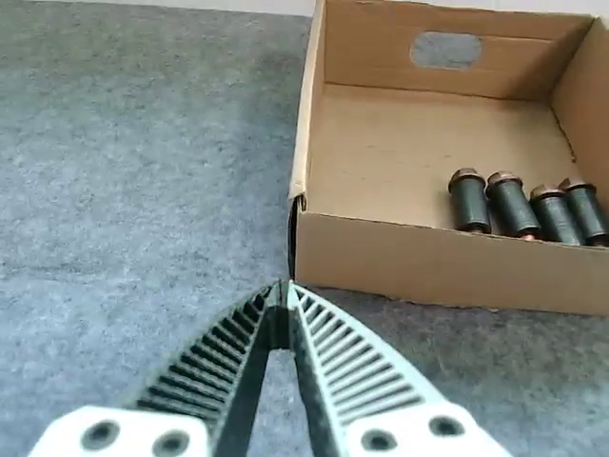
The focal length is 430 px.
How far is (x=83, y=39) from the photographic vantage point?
31.7 cm

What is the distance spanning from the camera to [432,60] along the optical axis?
0.340 metres

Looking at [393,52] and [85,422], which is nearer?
[85,422]

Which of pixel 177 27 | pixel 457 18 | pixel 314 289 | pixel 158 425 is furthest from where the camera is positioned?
pixel 177 27

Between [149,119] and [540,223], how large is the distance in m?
0.234

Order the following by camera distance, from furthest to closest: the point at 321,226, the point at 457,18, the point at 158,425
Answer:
the point at 457,18, the point at 321,226, the point at 158,425

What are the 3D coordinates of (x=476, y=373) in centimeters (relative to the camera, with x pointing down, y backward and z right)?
(6.6, -19.1, 7.9)

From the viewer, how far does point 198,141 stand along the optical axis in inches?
10.57

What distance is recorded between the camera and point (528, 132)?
0.927ft

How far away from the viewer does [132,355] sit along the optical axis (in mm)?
184

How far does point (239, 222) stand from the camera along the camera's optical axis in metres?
0.232

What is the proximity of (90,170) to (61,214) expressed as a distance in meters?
0.033

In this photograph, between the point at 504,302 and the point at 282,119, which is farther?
the point at 282,119

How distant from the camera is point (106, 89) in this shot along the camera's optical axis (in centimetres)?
28.8

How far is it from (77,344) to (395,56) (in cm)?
24.7

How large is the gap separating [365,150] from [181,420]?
0.213 metres

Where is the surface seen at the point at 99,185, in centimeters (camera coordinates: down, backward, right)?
(-2.1, -23.9, -11.0)

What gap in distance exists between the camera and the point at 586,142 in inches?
10.01

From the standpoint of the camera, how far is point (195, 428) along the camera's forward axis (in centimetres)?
7.1

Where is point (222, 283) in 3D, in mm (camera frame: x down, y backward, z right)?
(29, -208, -36)

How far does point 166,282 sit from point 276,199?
0.076 m

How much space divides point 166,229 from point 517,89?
0.247m

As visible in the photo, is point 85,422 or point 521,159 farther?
point 521,159
